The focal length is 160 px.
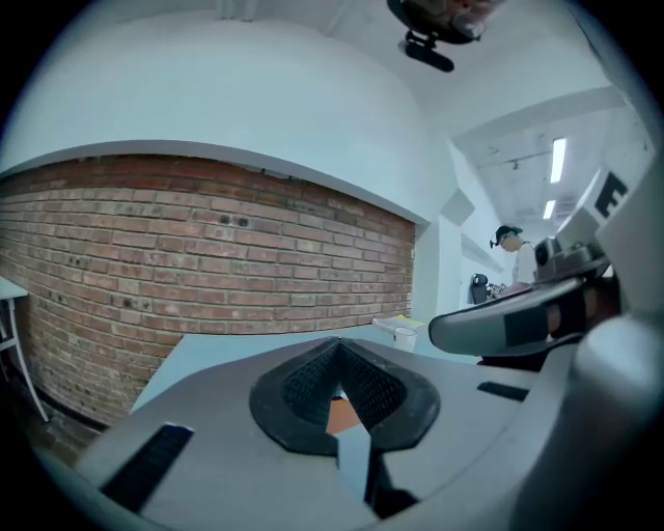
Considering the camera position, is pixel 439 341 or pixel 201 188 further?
pixel 201 188

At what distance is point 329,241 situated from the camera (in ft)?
2.35

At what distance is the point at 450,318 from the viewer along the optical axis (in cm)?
8.9

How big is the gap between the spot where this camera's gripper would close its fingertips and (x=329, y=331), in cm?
63.2

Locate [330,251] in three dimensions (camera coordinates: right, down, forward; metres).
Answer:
(-0.024, -0.061, 0.719)

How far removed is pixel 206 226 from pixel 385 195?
0.78 m

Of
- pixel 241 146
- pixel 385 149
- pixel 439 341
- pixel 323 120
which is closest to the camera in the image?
pixel 439 341

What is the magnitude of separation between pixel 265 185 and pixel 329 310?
0.62 m

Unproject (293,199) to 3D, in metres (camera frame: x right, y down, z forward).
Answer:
(-0.182, -0.280, 0.633)

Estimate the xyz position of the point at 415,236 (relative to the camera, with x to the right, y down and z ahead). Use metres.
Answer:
(0.572, -0.198, 1.045)

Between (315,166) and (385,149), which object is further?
(385,149)

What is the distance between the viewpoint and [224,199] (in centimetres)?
49.9

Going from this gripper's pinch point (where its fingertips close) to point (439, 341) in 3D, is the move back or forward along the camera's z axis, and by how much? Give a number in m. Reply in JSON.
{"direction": "back", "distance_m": 0.019}

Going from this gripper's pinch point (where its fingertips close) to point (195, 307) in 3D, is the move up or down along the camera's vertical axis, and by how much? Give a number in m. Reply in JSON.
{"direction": "down", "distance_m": 0.102}

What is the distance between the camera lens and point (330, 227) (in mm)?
721

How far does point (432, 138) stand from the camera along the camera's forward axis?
2.977 feet

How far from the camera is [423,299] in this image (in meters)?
0.94

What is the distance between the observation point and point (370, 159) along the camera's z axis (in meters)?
0.68

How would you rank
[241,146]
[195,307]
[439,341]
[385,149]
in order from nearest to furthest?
1. [439,341]
2. [241,146]
3. [195,307]
4. [385,149]

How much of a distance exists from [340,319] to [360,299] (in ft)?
0.49

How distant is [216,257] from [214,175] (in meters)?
0.32

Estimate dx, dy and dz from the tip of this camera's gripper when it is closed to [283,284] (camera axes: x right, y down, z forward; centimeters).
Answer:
(-21.7, 2.8, 50.3)

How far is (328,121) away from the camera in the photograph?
566 mm

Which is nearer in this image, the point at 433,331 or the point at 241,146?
the point at 433,331

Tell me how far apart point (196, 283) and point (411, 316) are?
3.942ft

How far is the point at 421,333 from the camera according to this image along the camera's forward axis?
0.69m

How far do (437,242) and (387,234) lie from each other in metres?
0.34
